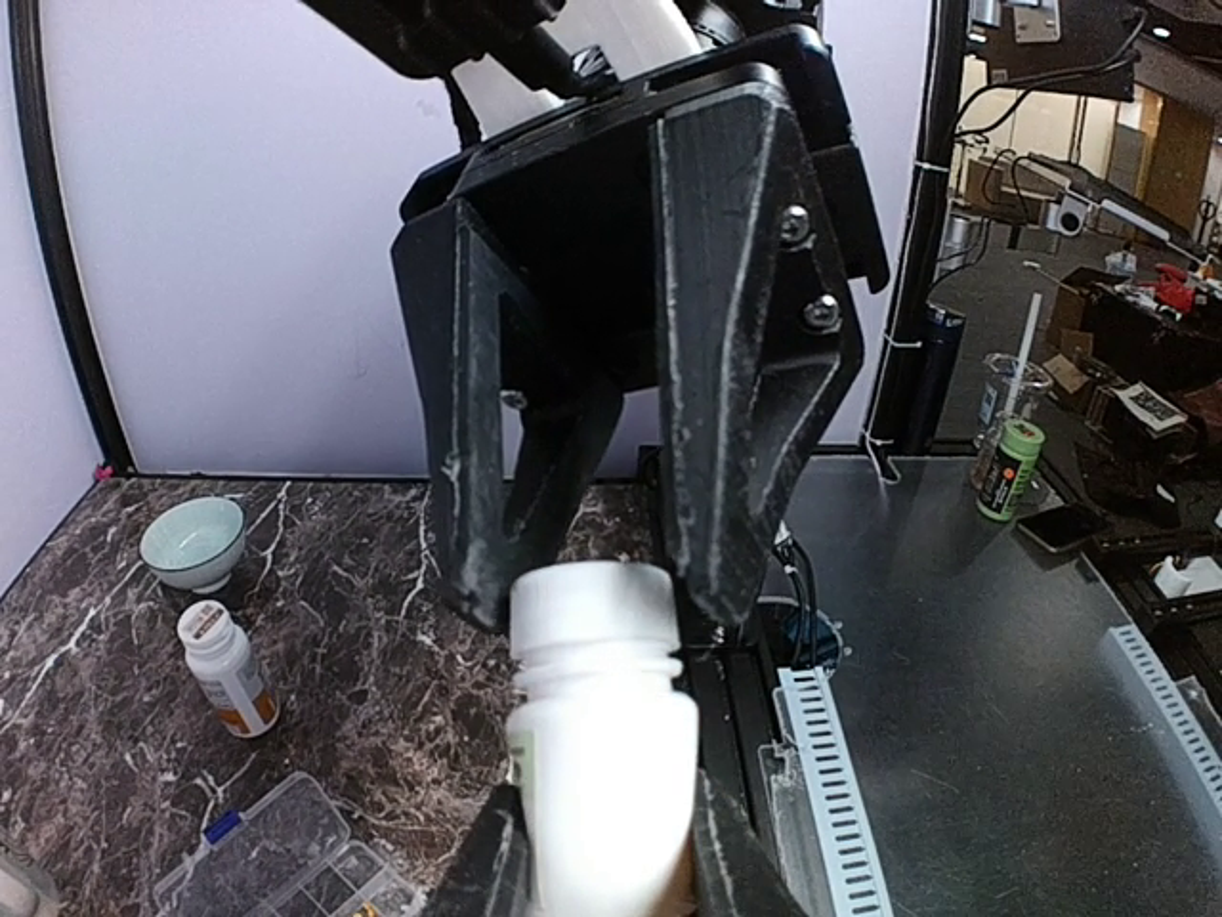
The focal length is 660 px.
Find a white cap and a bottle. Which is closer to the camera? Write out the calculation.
White cap: at (596, 600), depth ≈ 8.9 cm
Bottle: at (222, 663), depth ≈ 38.2 cm
Compare the depths: 8.9 < 38.2
Closer to the camera: white cap
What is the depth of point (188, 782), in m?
0.380
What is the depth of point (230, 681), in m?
0.388
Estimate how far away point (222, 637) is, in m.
0.381
